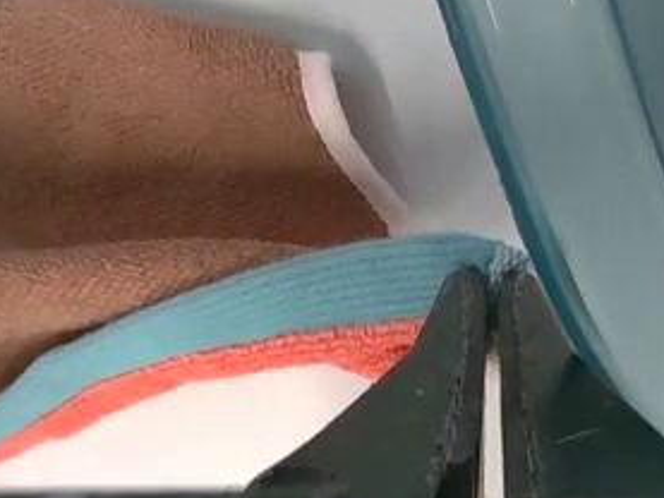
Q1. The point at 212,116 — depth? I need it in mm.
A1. 215 mm or so.

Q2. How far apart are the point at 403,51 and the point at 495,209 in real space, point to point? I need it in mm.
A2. Around 40 mm, point to point.

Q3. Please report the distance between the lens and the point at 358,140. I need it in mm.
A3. Roughly 211 mm.

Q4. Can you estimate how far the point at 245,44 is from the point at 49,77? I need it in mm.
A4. 49 mm

